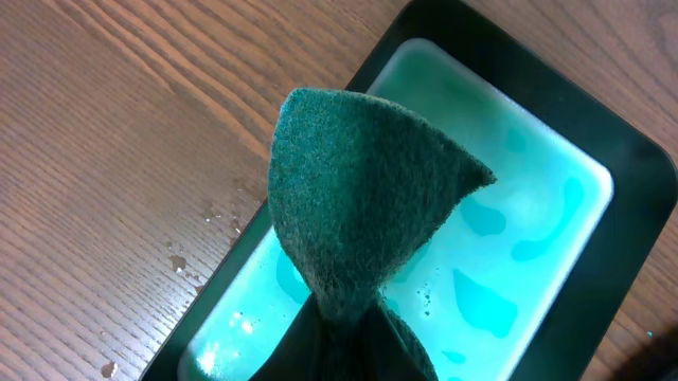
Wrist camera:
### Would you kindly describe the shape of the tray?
It is a rectangle with rounded corners.

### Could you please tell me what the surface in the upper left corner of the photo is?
A wood-grain tabletop

### From where this photo was taken, how far away is pixel (241, 100)? Report lengths in meters.
Approximately 0.209 metres.

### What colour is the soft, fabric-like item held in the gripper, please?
Dark green

### the depth at pixel (382, 26)? Report lengths in meters.
Depth: 0.222 metres.

